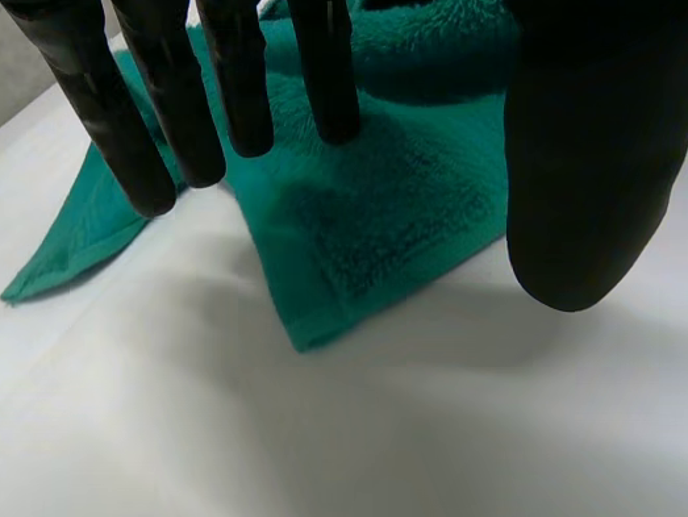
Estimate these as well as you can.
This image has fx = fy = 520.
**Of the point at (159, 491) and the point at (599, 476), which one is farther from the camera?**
The point at (159, 491).

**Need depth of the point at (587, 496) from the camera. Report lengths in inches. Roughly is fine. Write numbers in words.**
Four inches.

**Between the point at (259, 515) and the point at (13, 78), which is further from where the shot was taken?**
The point at (13, 78).

